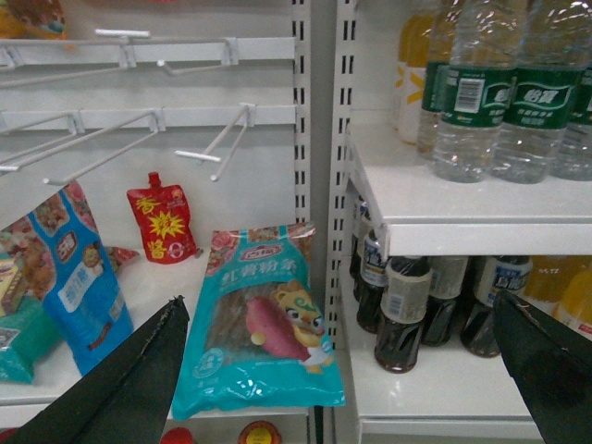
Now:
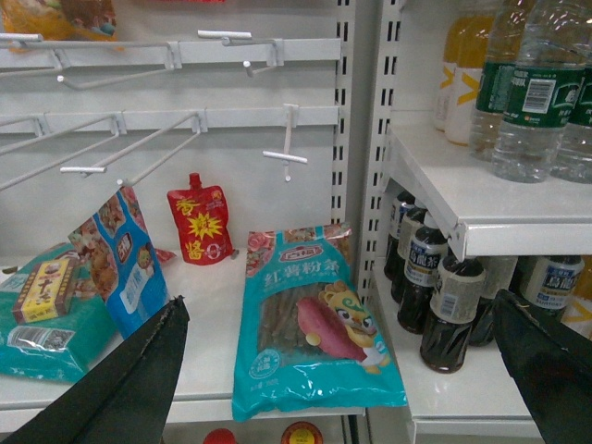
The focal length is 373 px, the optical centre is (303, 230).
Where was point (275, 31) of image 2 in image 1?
[229, 30]
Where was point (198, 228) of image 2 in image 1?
[159, 226]
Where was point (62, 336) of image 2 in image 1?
[6, 334]
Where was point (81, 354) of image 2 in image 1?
[25, 353]
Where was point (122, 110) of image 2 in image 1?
[80, 109]
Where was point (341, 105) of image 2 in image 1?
[300, 104]
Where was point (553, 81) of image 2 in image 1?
[482, 81]
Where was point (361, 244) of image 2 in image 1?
[328, 244]
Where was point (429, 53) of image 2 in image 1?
[386, 52]
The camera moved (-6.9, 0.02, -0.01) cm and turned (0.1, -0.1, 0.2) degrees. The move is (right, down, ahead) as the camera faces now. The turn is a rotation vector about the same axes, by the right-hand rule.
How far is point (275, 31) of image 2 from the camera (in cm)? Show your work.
In image 1: (229, 30)
Lens distortion: small
With the camera's turn undone = (229, 30) rotated by (-0.1, 0.1, -0.2) degrees = (229, 31)
Disparity in x = 229 - 275 = -46 px
Pixels from centre = 229 - 303 = -74 px
Depth = (focal length * move right - pixels from centre * move ahead) / disparity = (373 * (-6.9) - (-74) * (-0.01)) / (-46) = (-2573.7 - 0.74) / (-46) = -2574.44 / (-46) = 56.0 cm
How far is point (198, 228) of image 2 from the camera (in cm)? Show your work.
In image 1: (159, 226)
Lens distortion: small
With the camera's turn undone = (159, 226) rotated by (-0.1, 0.1, -0.2) degrees = (160, 227)
Disparity in x = 160 - 198 = -38 px
Pixels from centre = 160 - 303 = -143 px
Depth = (focal length * move right - pixels from centre * move ahead) / disparity = (373 * (-6.9) - (-143) * (-0.01)) / (-38) = (-2573.7 - 1.43) / (-38) = -2575.13 / (-38) = 67.8 cm
